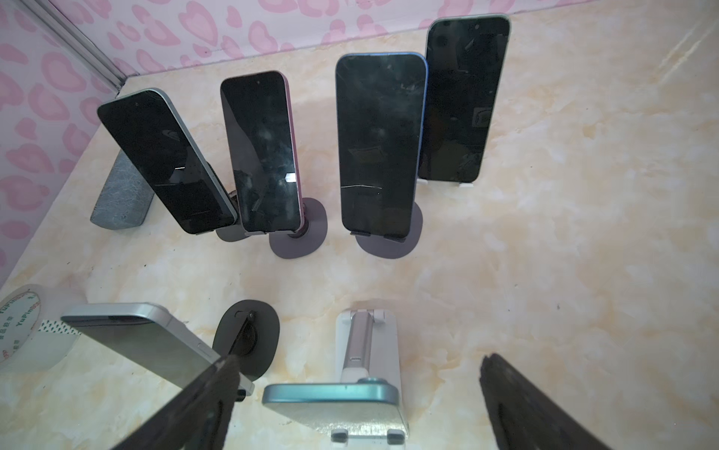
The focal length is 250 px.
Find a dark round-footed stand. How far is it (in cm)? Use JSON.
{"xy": [290, 246], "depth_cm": 33.0}
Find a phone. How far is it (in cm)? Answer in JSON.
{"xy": [140, 119], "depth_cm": 24.1}
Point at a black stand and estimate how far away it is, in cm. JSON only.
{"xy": [248, 329], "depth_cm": 29.1}
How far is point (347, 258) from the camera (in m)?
0.309
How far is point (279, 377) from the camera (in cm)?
27.1
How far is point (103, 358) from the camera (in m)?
0.320
